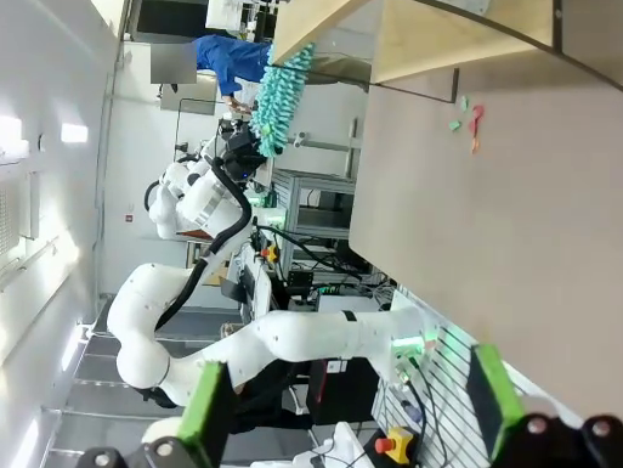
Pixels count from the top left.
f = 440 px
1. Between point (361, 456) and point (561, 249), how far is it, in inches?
32.4
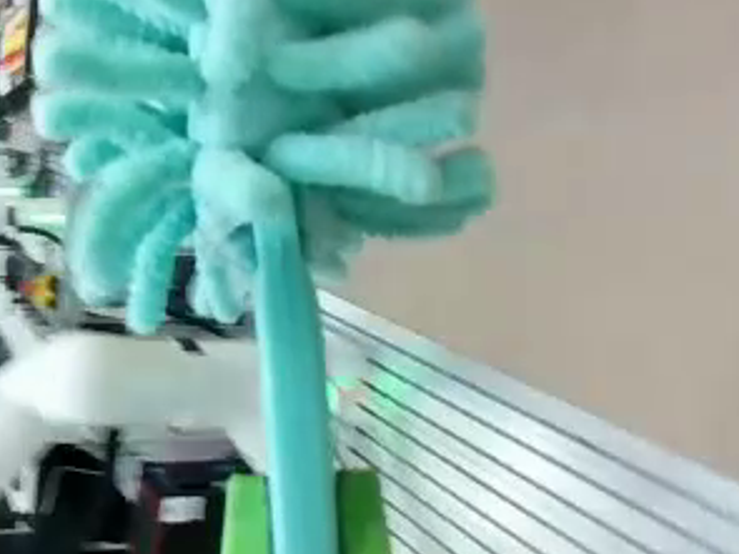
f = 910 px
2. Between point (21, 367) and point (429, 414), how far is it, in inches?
17.5
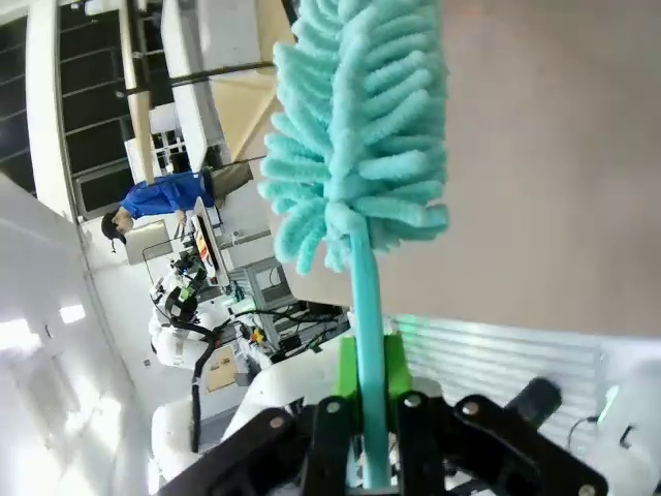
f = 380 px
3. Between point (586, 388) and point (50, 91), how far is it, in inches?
239.2
